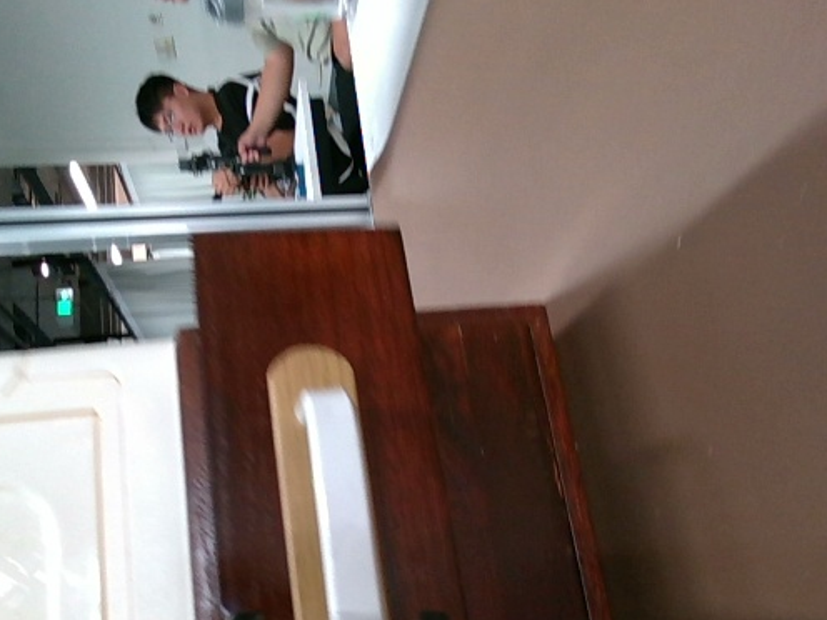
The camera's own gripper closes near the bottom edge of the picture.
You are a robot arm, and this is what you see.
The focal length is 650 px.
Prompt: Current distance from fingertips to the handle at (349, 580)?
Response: 1.8 centimeters.

